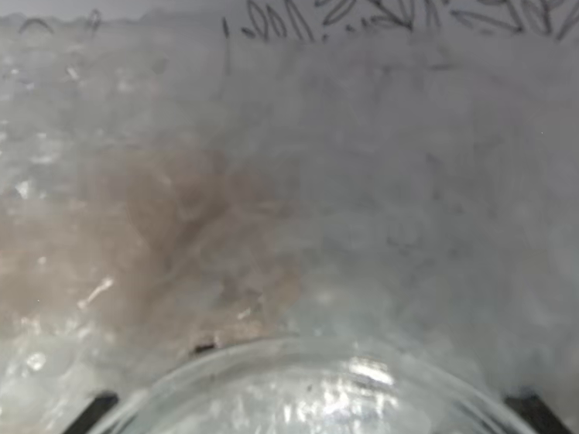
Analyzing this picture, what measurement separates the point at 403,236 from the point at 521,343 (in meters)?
0.029

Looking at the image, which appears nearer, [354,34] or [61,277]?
[354,34]

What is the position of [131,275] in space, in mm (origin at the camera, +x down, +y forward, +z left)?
(9, 98, 28)

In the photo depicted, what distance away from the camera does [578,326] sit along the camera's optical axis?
0.303 ft

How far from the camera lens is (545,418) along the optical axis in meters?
0.092

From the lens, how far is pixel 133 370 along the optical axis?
0.351 ft

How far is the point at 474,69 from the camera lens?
75 millimetres

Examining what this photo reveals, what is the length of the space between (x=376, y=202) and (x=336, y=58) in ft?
0.077

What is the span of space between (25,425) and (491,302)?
0.312 feet

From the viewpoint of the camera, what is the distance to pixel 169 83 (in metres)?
0.082

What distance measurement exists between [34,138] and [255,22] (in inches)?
1.67

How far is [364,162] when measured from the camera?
84 mm

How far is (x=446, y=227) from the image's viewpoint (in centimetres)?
8.7

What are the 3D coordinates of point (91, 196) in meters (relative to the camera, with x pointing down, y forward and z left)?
(-0.004, 0.092, 0.034)

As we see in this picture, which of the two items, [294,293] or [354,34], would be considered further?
[294,293]

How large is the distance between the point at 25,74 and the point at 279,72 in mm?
41

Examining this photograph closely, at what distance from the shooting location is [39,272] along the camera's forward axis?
0.100 metres

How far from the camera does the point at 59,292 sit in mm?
101

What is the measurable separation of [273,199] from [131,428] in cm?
5.0

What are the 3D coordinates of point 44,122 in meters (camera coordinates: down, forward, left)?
(-0.015, 0.087, 0.041)

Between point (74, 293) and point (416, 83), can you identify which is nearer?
point (416, 83)
